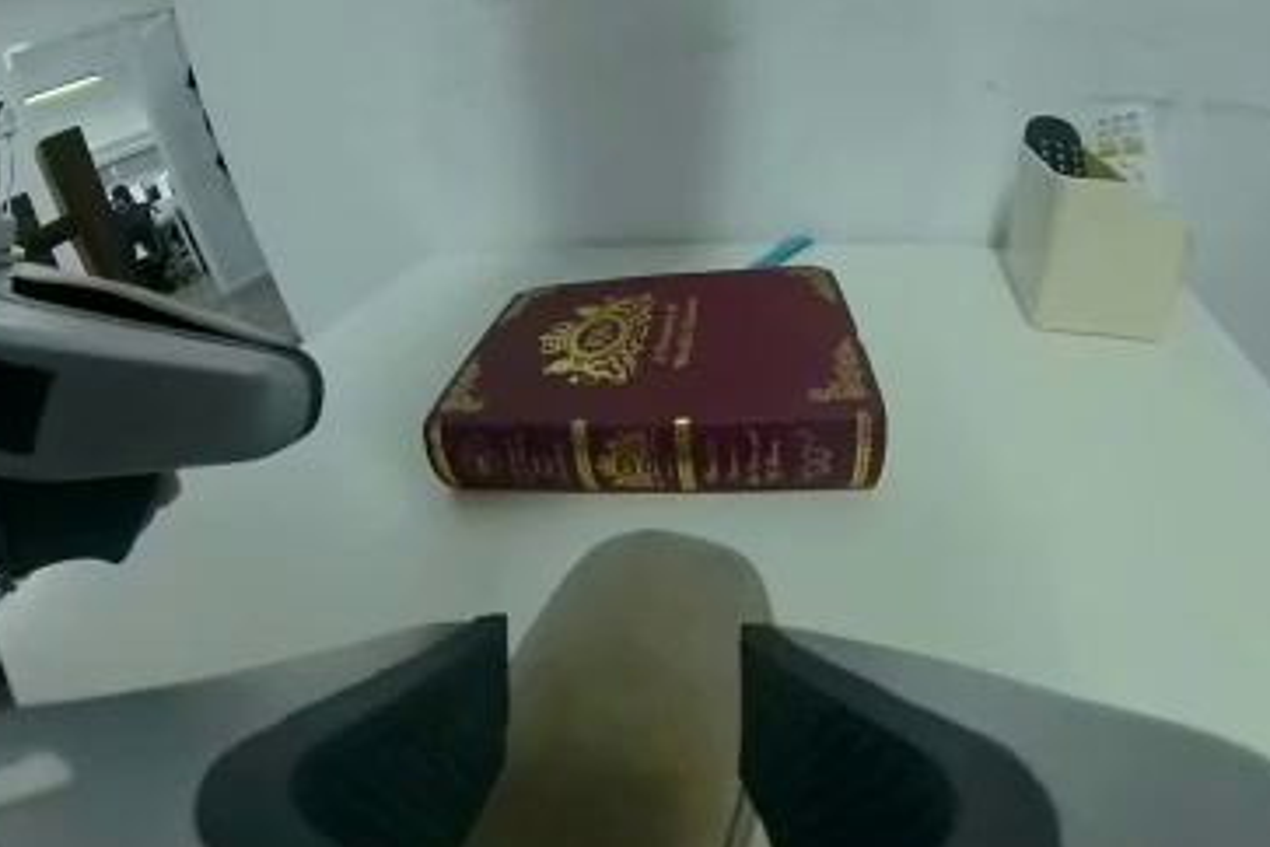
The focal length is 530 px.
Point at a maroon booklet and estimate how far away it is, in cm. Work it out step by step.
Location: (718, 379)
Edge pixels: (448, 386), (871, 376)
Size in pixels = sqrt((871 - 448)^2 + (386 - 376)^2) = 423 px
Real size ≈ 21.6 cm
Depth = focal length * real size / size in pixels = 530 * 21.6 / 423 = 27.1 cm
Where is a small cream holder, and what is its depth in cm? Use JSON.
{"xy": [1093, 250], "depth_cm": 25.6}
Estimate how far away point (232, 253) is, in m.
3.926
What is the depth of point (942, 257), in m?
0.405
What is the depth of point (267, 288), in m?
3.785
